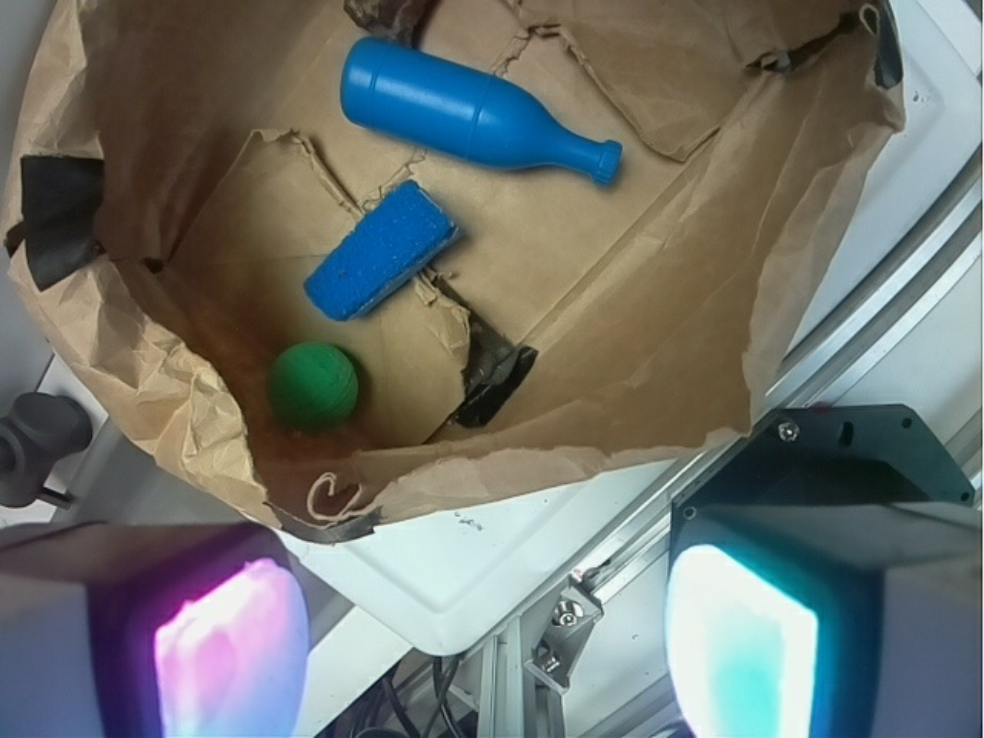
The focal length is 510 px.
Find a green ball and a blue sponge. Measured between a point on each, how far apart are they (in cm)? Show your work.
Green ball: pixel (312, 385), depth ≈ 21.5 cm
Blue sponge: pixel (391, 245), depth ≈ 19.8 cm
Difference in the image plane ≈ 6.6 cm
Depth difference = 21.5 - 19.8 = 1.7 cm
Total distance = √(difference in the image plane² + depth difference²) = √(6.6² + 1.7²) = 6.8 cm
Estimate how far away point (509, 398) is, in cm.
23.1
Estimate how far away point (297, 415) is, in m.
0.219
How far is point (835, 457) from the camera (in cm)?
22.4
